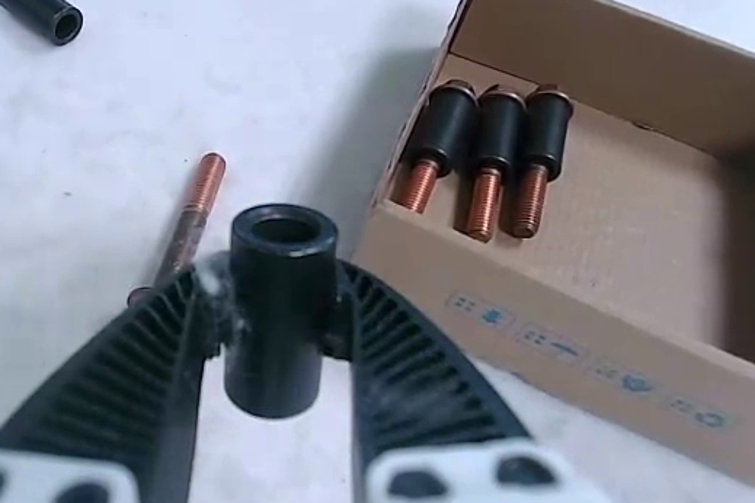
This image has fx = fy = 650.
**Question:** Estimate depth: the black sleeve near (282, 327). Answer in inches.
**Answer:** Around 4.8 inches.

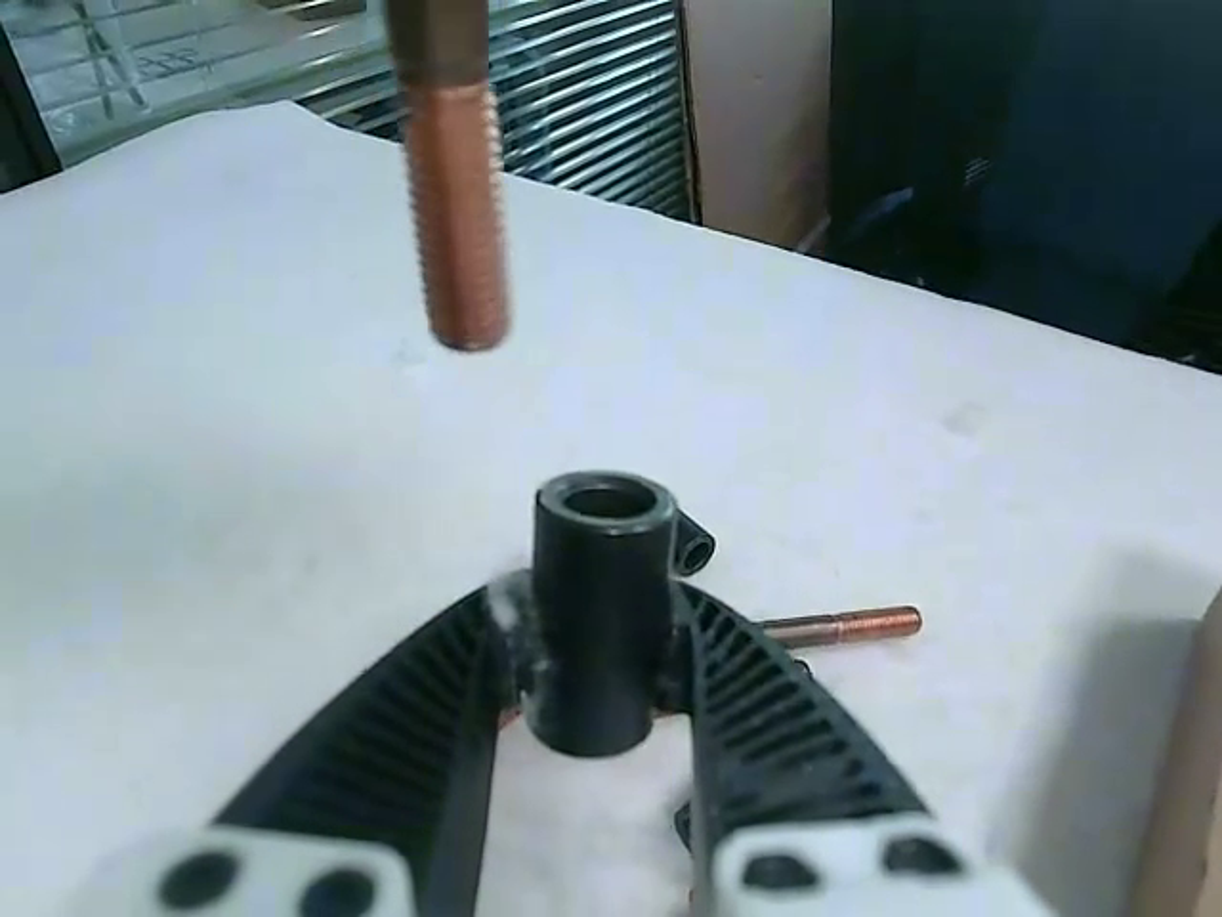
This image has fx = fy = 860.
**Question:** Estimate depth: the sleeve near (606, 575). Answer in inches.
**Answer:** Around 4.3 inches.

